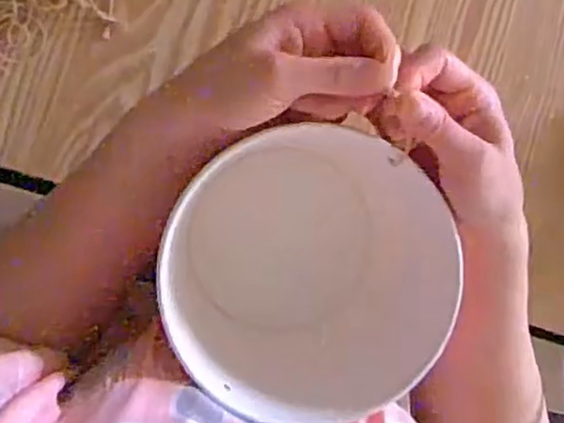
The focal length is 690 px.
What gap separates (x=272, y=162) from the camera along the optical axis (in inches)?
19.86

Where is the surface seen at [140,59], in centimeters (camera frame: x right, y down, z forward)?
(-10.1, -11.0, 48.9)

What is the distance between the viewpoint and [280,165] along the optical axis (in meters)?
0.505

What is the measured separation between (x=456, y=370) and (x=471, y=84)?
0.670 feet

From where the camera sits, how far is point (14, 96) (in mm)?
471

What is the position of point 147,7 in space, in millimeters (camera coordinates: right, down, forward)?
(-96, -146, 481)

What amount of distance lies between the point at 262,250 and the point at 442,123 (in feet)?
0.671

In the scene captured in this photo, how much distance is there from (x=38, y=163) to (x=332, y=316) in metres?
0.236

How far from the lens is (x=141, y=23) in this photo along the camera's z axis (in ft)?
1.583

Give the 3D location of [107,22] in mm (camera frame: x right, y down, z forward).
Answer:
(-122, -133, 476)

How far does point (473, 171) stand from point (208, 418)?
186 millimetres

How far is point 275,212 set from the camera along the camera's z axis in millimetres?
510

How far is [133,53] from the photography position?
486mm

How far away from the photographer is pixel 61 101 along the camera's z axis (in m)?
0.481

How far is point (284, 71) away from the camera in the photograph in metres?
0.337

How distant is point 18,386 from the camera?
339 millimetres

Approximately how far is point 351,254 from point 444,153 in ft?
0.526
